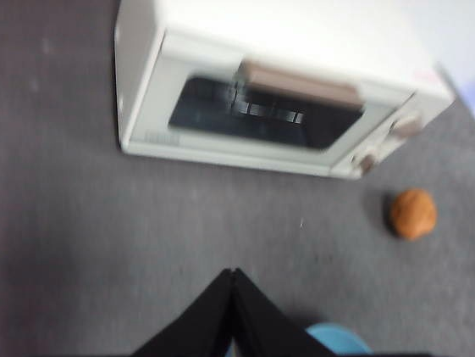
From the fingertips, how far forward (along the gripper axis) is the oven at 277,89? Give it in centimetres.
27.2cm

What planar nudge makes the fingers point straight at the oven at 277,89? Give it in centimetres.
right 4.2cm; up 4.5cm

